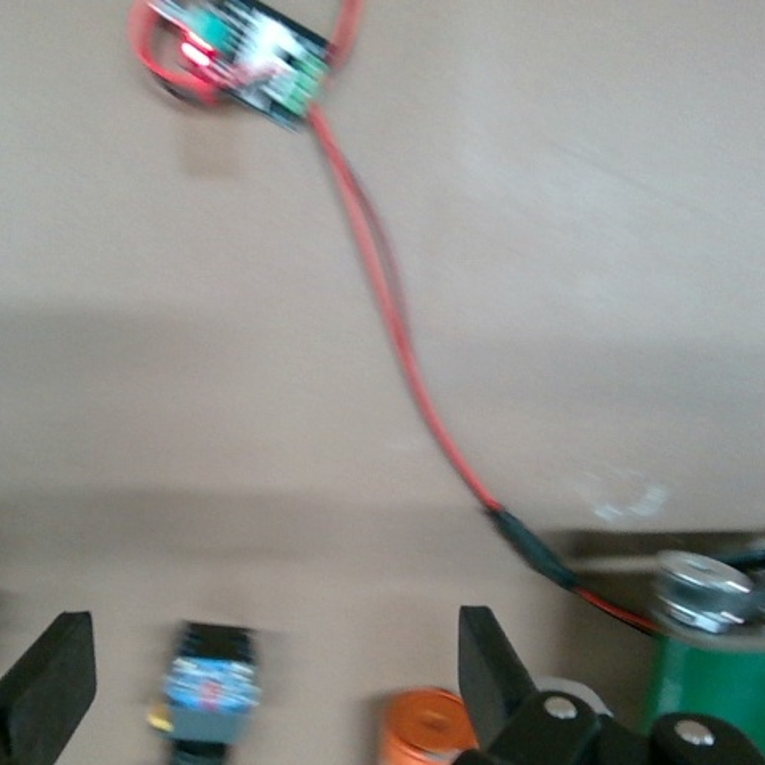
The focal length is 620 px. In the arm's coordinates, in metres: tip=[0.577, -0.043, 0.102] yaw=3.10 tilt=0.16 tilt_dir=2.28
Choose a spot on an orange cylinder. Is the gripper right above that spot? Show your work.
Orange cylinder: at (426, 729)
Going straight down, the gripper lands at: (268, 480)
Offset right in the picture ≈ 0.067 m
Offset up in the picture ≈ -0.114 m
Picture right, in the arm's axes = (cos(yaw), sin(yaw)) = (cos(3.10), sin(3.10)) = (-0.999, 0.042)
Picture up, in the arm's axes = (-sin(yaw), cos(yaw)) = (-0.042, -0.999)
Move = offset right * picture right + offset up * picture up = 0.067 * (-0.999, 0.042) + (-0.114) * (-0.042, -0.999) = (-0.062, 0.117) m
New position = tip + move = (0.577, -0.043) + (-0.062, 0.117) = (0.515, 0.074) m
Length of the move = sqrt((-0.062)^2 + 0.117^2) = 0.132 m
Lined up (within 0.02 m)? 0.132 >= 0.02, so no
